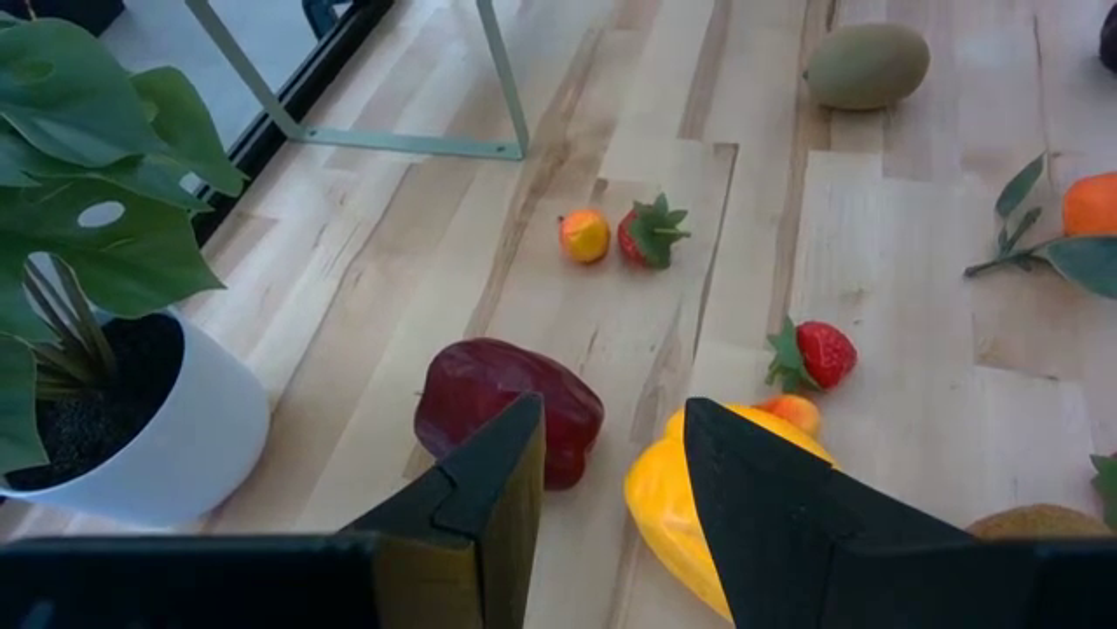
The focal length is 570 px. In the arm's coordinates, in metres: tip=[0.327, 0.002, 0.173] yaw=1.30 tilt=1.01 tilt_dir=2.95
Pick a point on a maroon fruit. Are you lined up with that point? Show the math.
Maroon fruit: pixel (487, 380)
Spot straight below the gripper: (634, 600)
Offset right in the picture ≈ -0.055 m
Offset up in the picture ≈ 0.075 m
Picture right, in the arm's axes = (cos(yaw), sin(yaw)) = (cos(1.30), sin(1.30)) = (0.267, 0.964)
Picture up, in the arm's axes = (-sin(yaw), cos(yaw)) = (-0.964, 0.267)
Move = offset right × picture right + offset up × picture up = -0.055 × (0.267, 0.964) + 0.075 × (-0.964, 0.267) = (-0.087, -0.033) m
Goal = tip + move = (0.327, 0.002) + (-0.087, -0.033) = (0.240, -0.031) m
Length of the move = √((-0.087)² + (-0.033)²) = 0.093 m
Lined up (within 0.02 m)? 0.093 ≥ 0.02, so no
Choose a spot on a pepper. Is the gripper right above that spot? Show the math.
Pepper: pixel (667, 500)
Spot straight below the gripper: (634, 600)
Offset right in the picture ≈ 0.015 m
Offset up in the picture ≈ 0.021 m
Picture right, in the arm's axes = (cos(yaw), sin(yaw)) = (cos(1.30), sin(1.30)) = (0.267, 0.964)
Picture up, in the arm's axes = (-sin(yaw), cos(yaw)) = (-0.964, 0.267)
Move = offset right × picture right + offset up × picture up = 0.015 × (0.267, 0.964) + 0.021 × (-0.964, 0.267) = (-0.016, 0.020) m
Goal = tip + move = (0.327, 0.002) + (-0.016, 0.020) = (0.311, 0.022) m
Length of the move = √((-0.016)² + 0.020²) = 0.026 m
Lined up (within 0.02 m)? 0.026 ≥ 0.02, so no
